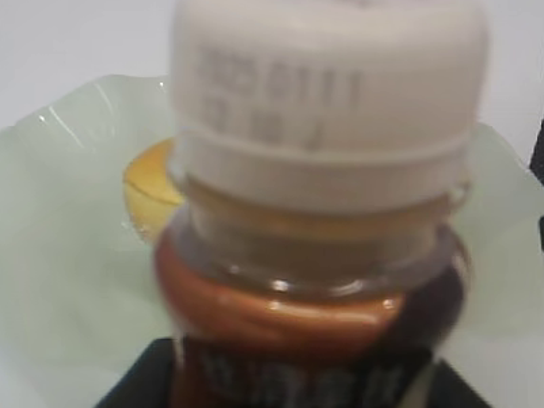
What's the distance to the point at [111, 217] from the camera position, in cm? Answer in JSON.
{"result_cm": 29}
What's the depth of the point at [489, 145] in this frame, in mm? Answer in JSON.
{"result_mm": 279}
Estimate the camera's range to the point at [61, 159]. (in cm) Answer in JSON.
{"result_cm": 29}
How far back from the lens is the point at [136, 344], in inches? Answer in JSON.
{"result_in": 10}
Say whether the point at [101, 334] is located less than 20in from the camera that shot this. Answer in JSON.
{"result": true}
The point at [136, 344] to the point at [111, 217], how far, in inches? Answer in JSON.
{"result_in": 3}
